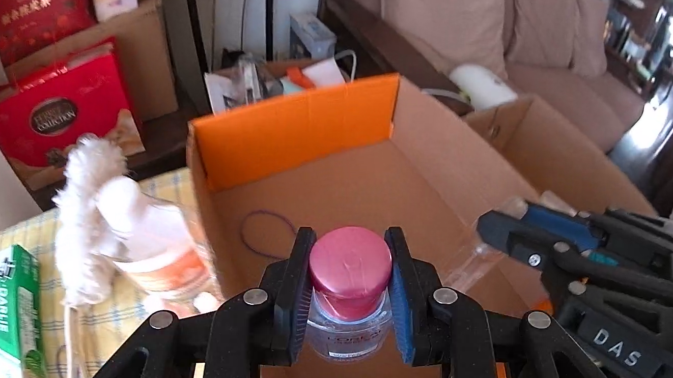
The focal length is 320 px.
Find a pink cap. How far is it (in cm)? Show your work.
Pixel: (349, 260)
Edge pixels: (312, 281), (391, 265)
Span in the image = sqrt((391 - 312)**2 + (281 - 265)**2) = 81 px
Actual span ~ 2.5 cm
Depth = focal length * actual span / span in the image = 320 * 2.5 / 81 = 9.9 cm
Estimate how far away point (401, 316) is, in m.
0.079
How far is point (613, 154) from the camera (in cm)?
111.6
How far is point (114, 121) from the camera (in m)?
0.483
